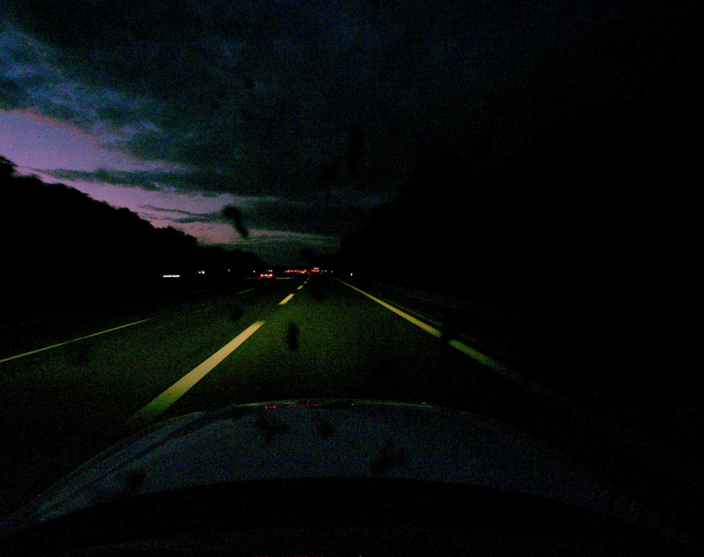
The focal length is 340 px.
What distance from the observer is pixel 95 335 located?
8141mm

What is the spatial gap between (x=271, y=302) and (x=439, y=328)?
9685 millimetres

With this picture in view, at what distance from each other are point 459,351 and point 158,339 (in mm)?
6435

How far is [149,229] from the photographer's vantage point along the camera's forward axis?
75.6 meters

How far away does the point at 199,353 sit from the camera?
6.26m

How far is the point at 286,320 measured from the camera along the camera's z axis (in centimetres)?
1055

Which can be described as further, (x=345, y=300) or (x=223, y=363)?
(x=345, y=300)

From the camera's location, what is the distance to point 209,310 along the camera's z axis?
1324cm

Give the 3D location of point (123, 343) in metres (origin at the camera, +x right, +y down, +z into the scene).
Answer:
(-4.94, 1.41, 7.11)

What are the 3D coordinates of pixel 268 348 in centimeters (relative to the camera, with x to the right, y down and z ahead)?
(-165, 136, 672)

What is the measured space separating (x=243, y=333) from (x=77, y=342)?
3647mm

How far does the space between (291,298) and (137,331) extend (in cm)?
1048

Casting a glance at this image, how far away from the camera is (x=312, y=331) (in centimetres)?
871

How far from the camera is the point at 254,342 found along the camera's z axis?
23.8 feet

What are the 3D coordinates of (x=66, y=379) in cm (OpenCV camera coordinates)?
(-418, 147, 475)

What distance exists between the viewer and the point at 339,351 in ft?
21.3

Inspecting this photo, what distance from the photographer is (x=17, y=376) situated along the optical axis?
4.83 meters

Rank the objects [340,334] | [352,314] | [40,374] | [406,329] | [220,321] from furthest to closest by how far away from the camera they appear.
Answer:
[352,314] → [220,321] → [406,329] → [340,334] → [40,374]

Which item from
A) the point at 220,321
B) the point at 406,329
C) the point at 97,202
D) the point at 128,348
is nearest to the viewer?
the point at 128,348

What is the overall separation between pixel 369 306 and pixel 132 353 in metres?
9.54

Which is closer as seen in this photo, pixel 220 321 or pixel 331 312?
pixel 220 321

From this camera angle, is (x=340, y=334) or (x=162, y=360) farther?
(x=340, y=334)

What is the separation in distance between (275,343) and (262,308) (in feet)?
21.7
